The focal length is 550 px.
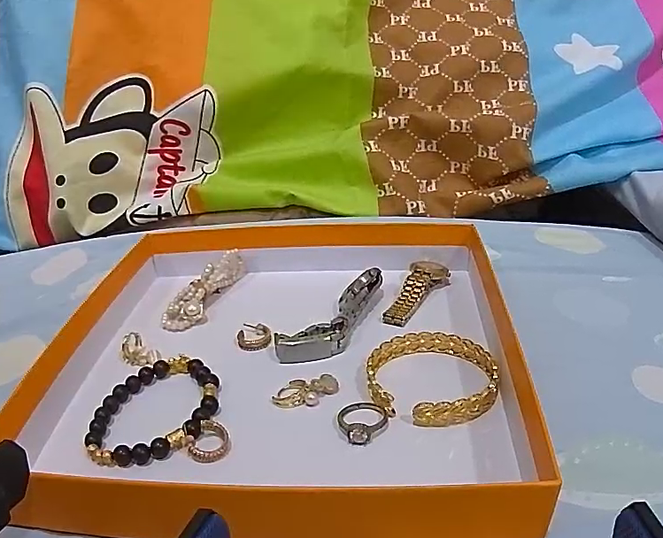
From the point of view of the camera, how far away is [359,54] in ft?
1.522

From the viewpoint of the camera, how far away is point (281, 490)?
147 millimetres

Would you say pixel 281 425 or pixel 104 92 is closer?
pixel 281 425

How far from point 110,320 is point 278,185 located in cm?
20.9

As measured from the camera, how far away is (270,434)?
21.4 cm

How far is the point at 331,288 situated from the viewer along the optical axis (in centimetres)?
31.8

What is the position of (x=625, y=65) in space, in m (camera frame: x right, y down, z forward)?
(0.264, -0.206, 0.442)

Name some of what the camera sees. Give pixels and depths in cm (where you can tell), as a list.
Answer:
- stone [364, 423]: 21.5 cm
- open gold bangle [432, 379]
- orange tray [289, 518]: 15.1 cm
- gold watch [417, 295]: 29.7 cm
- grey watch band [337, 329]

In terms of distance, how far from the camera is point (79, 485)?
0.510 feet

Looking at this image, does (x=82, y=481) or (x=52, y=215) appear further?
(x=52, y=215)

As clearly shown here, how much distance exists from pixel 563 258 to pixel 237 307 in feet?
0.693

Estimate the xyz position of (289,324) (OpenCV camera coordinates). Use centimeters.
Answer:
(-2.2, 2.9, 28.7)

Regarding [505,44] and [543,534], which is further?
[505,44]

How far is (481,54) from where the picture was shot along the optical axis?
45.7 cm

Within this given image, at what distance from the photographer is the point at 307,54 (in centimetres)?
45.4

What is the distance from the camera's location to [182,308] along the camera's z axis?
0.299m

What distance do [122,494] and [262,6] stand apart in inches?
17.26

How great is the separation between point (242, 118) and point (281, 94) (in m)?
0.039
